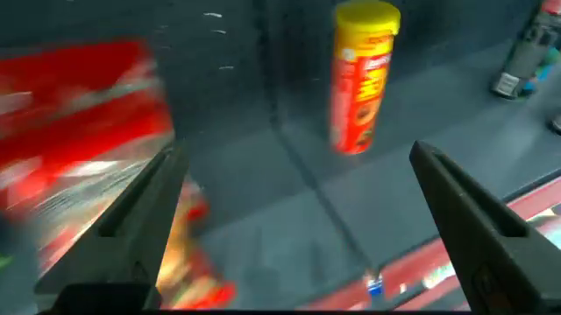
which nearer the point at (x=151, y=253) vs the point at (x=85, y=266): The point at (x=85, y=266).
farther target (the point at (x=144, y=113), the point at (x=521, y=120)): The point at (x=521, y=120).
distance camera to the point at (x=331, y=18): 0.433 m.
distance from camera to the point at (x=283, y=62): 0.448 m.
